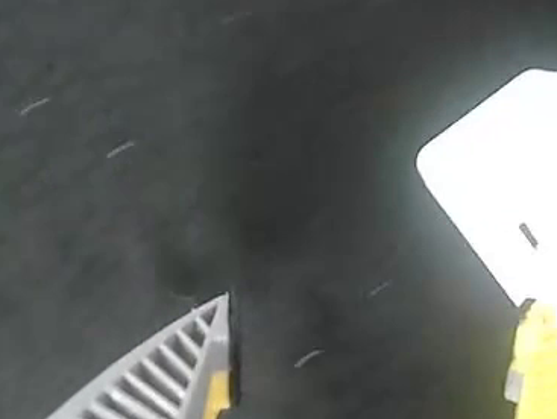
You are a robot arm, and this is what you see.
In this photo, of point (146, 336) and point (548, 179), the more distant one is point (146, 336).
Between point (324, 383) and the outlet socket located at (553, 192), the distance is 6.2cm.
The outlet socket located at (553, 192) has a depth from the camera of 11.7cm.
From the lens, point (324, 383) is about 14.6cm away.
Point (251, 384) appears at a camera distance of 14.7cm.
